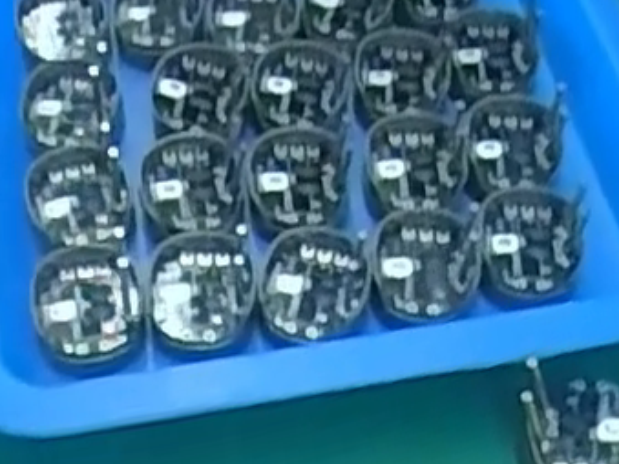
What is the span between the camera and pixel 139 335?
272 mm

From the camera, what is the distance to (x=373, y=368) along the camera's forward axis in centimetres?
25.4

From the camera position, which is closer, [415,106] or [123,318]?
[123,318]

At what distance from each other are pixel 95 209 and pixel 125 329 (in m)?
0.034

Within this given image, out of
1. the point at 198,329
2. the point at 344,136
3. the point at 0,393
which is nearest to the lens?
the point at 0,393

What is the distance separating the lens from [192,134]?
30.1 centimetres

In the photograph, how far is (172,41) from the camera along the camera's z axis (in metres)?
0.326

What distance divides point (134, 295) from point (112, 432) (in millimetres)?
41

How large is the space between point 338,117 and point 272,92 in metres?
0.018

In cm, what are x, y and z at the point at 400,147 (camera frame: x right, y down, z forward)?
(2.3, -2.1, 30.6)

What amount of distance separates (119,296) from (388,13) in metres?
0.111

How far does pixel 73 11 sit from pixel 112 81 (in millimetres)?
29

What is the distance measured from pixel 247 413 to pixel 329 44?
114mm

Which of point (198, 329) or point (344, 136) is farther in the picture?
point (344, 136)

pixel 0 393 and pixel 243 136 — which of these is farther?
pixel 243 136

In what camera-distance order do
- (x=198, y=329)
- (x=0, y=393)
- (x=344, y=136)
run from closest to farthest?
(x=0, y=393) < (x=198, y=329) < (x=344, y=136)

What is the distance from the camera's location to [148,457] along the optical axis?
26.0 cm

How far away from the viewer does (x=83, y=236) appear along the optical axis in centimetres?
28.6

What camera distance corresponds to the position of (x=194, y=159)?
0.974 feet

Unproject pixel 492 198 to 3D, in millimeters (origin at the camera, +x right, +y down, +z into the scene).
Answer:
(44, -8, 296)

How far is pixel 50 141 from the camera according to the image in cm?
30.4

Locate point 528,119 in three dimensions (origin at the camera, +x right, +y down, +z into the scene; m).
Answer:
(0.057, -0.029, 0.313)

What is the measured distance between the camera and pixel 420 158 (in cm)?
30.4
